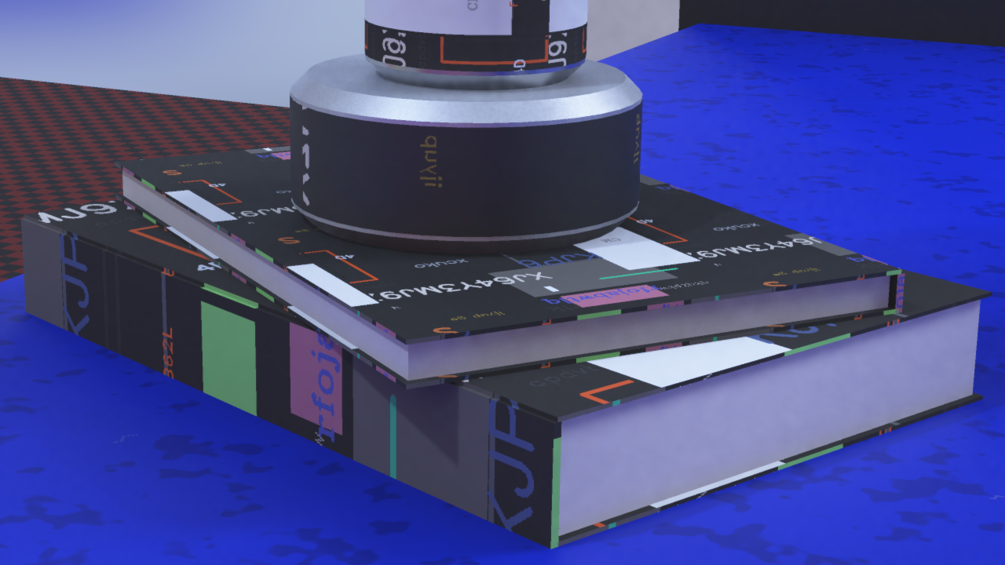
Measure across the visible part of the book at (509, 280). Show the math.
True span ≈ 16.6 cm
Edge pixels: (204, 256), (901, 312)
Apparent span = √((901 − 204)² + (312 − 256)²) = 699 px
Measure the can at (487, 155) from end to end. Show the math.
True span ≈ 8.3 cm
Edge pixels: (290, 150), (640, 160)
Apparent span = √((640 − 290)² + (160 − 150)²) = 350 px
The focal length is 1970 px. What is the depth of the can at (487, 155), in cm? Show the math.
Depth = focal length × true span ÷ apparent span = 1970 × 8.3 ÷ 350 = 46.7 cm
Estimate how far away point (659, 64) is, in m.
0.940
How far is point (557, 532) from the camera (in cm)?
37.9
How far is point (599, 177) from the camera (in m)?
0.453
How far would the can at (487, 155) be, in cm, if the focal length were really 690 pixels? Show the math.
Depth = focal length × true span ÷ apparent span = 690 × 8.3 ÷ 350 = 16.4 cm
